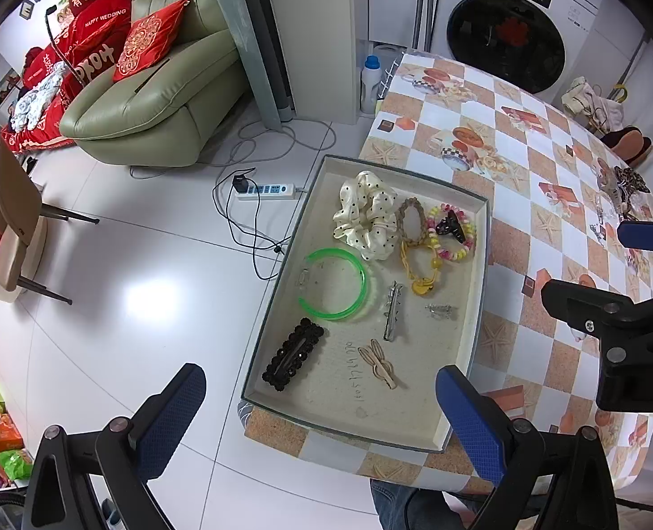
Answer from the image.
What's the camera's distance to the point at (207, 179)? A rough figure will do. Don't use digits.
One thousand sixty millimetres.

What distance separates the point at (276, 201) from the camera? A rough figure will do. Don't use digits.
Nine hundred ninety-seven millimetres.

Compute the norm of the vector from the point at (98, 185) to the point at (196, 134). A rough figure will do. Don't use digits.
Nine hundred fifty-four millimetres.

Range to the point at (508, 124)? A rough figure will do. Don't use digits.
Three hundred seventy-four millimetres.

How far is the point at (98, 185) from where the picture was taken? A rough figure will do. Don't use digits.
One thousand one hundred sixty-one millimetres.

What is the depth value of the point at (196, 134)? A rough figure will do. Don't use digits.
Eight hundred two millimetres.

what is distance of the point at (371, 137) to the camera
A rough figure will do. Don't use digits.
Three hundred sixty-seven millimetres.

How much distance separates the camera from the point at (351, 489)? A rough figure will do. Don't use digits.
Six hundred sixty-nine millimetres.

